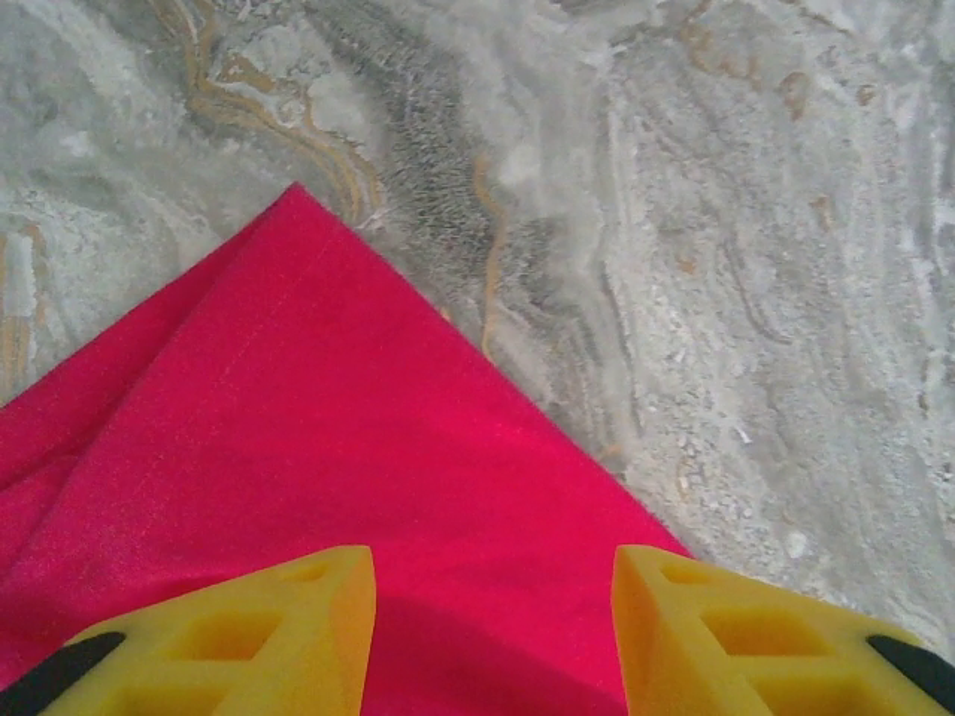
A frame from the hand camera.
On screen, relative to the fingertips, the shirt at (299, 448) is higher.
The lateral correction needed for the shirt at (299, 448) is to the left.
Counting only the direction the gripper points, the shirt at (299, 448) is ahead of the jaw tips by 5.6 cm.
